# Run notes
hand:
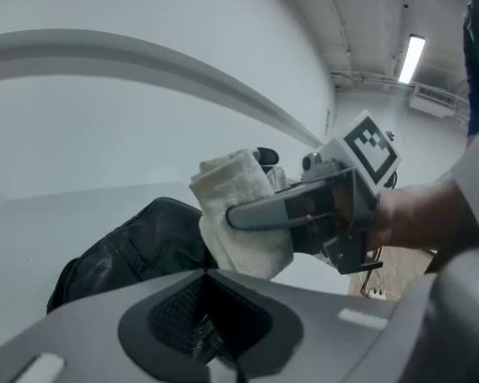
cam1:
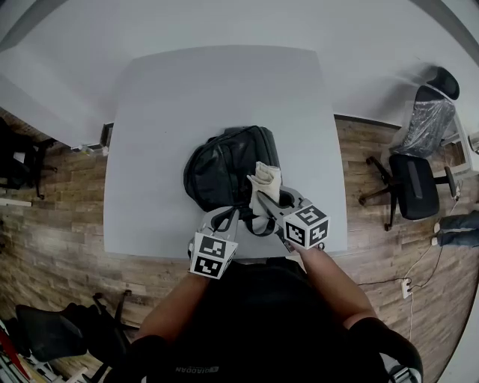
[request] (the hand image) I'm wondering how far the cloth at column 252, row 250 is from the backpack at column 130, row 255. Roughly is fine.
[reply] Around 21 centimeters, point to point.
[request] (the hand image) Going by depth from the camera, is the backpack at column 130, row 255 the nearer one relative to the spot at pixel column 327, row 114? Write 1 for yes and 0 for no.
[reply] 1
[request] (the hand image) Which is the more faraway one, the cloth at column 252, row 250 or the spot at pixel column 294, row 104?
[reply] That's the spot at pixel column 294, row 104.
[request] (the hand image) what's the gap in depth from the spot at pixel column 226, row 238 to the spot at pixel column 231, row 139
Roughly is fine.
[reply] 104 centimeters.
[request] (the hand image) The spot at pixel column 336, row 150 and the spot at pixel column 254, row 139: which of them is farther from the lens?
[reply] Farther: the spot at pixel column 254, row 139
